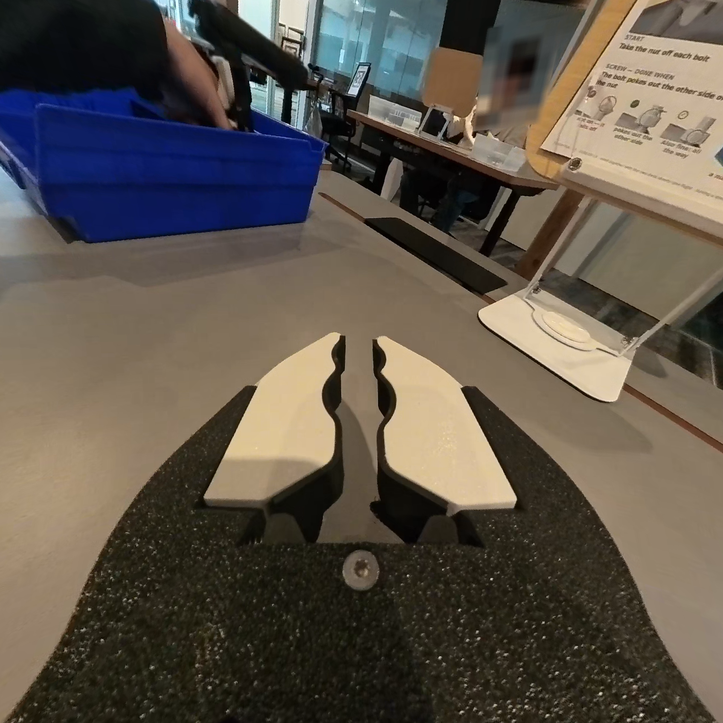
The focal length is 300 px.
Q1. What's the camera depth reading for the surface at column 447, row 210? No need to be exact. Use a full sentence.
A1. The range from the camera to the surface at column 447, row 210 is 203 cm.

Q2. What's the as-the-crow-flies distance from the surface at column 447, row 210 to the surface at column 391, row 328? No need to be exact. Use a full sentence.
A2. The straight-line distance between the surface at column 447, row 210 and the surface at column 391, row 328 is 206 cm.

Q3. the depth at the surface at column 595, row 4? No need to be exact. Use a full sentence.
A3. The distance between the camera and the surface at column 595, row 4 comes out to 256 cm.

Q4. Estimate the distance between the camera and the surface at column 385, row 256. No need to be exact. Use a full sentence.
A4. Measured from the camera, the surface at column 385, row 256 is 44 cm away.

Q5. Is the surface at column 54, row 678 more in the foreground than the surface at column 391, row 328? True or false?
A5. True

Q6. Could you work out the distance between the surface at column 494, row 328 and the surface at column 109, row 232? No need to be exact. Use a full sentence.
A6. The straight-line distance between the surface at column 494, row 328 and the surface at column 109, row 232 is 40 cm.

Q7. What distance is the surface at column 494, row 328 from the camera at? No need to be exact. Use a full sentence.
A7. The surface at column 494, row 328 has a depth from the camera of 36 cm.

Q8. camera to the surface at column 109, row 232 distance pls
No need to be exact. Use a full sentence.
A8. The surface at column 109, row 232 lies at roughly 28 cm from the camera.

